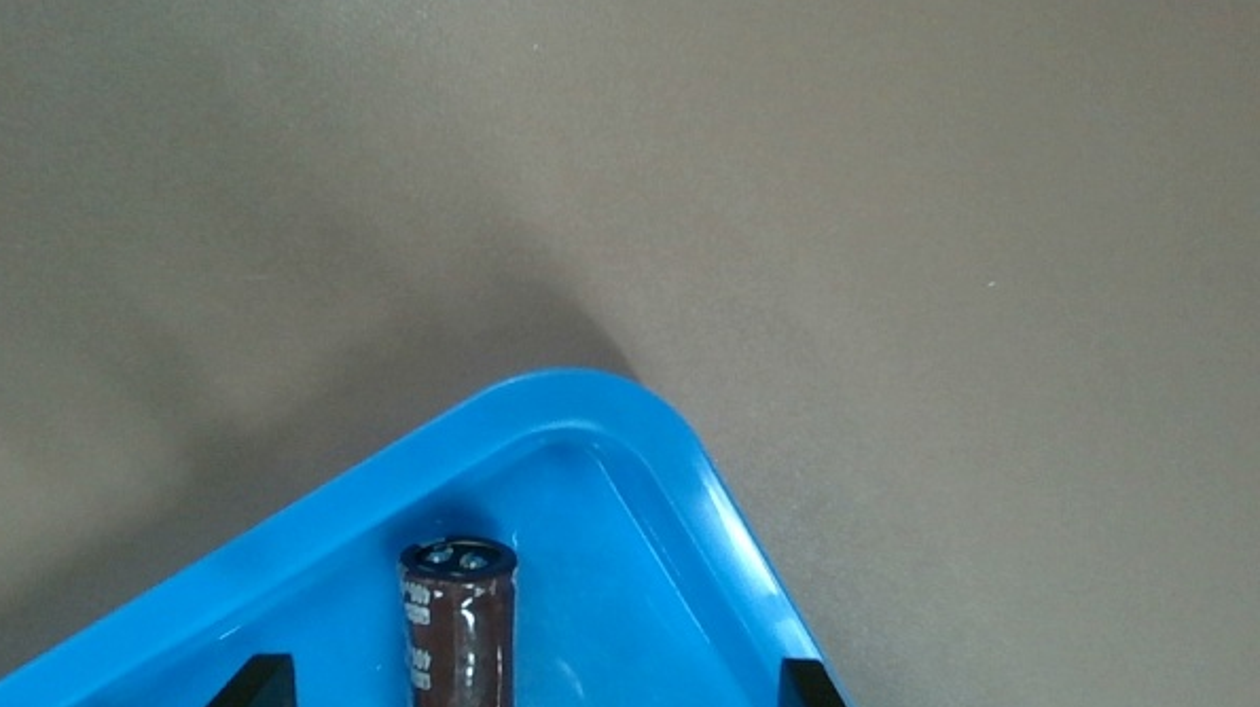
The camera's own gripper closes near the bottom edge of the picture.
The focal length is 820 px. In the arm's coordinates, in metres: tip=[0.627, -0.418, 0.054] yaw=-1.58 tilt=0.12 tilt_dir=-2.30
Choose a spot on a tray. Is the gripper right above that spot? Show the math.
Tray: at (659, 625)
Going straight down, the gripper lands at: (530, 586)
Gap right in the picture ≈ 0.035 m
Gap up in the picture ≈ -0.014 m
Picture right, in the arm's axes = (cos(yaw), sin(yaw)) = (cos(-1.58), sin(-1.58)) = (-0.009, -1.000)
Picture up, in the arm's axes = (-sin(yaw), cos(yaw)) = (1.000, -0.009)
Move = gap right × picture right + gap up × picture up = 0.035 × (-0.009, -1.000) + (-0.014) × (1.000, -0.009) = (-0.014, -0.035) m
Target = tip + move = (0.627, -0.418) + (-0.014, -0.035) = (0.613, -0.453) m
Distance to move = √((-0.014)² + (-0.035)²) = 0.038 m
Lined up (within 0.02 m)? 0.038 ≥ 0.02, so no
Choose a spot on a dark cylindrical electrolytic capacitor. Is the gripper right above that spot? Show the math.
Dark cylindrical electrolytic capacitor: at (458, 583)
Going straight down, the gripper lands at: (530, 586)
Gap right in the picture ≈ -0.017 m
Gap up in the picture ≈ 0.014 m
Picture right, in the arm's axes = (cos(yaw), sin(yaw)) = (cos(-1.58), sin(-1.58)) = (-0.009, -1.000)
Picture up, in the arm's axes = (-sin(yaw), cos(yaw)) = (1.000, -0.009)
Move = gap right × picture right + gap up × picture up = -0.017 × (-0.009, -1.000) + 0.014 × (1.000, -0.009) = (0.014, 0.017) m
Target = tip + move = (0.627, -0.418) + (0.014, 0.017) = (0.641, -0.401) m
Distance to move = √(0.014² + 0.017²) = 0.022 m
Lined up (within 0.02 m)? 0.022 ≥ 0.02, so no
